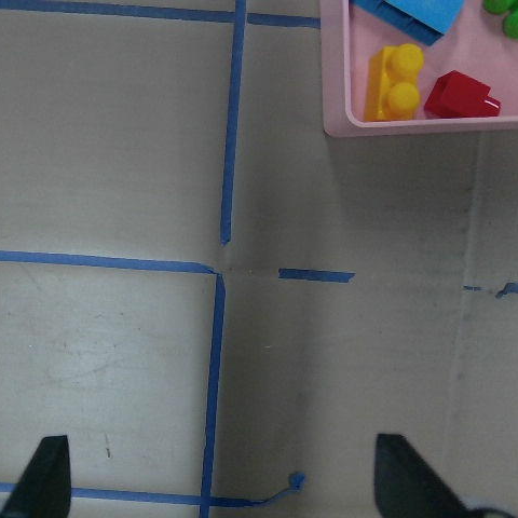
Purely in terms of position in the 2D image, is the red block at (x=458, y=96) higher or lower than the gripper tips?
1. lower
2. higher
2
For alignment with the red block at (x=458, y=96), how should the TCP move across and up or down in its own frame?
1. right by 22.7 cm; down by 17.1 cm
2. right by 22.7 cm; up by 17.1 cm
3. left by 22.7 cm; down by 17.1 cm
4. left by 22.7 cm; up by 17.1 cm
2
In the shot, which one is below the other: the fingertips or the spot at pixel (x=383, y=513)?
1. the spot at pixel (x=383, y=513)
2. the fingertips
1
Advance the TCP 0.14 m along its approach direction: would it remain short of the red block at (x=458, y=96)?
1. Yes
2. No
1
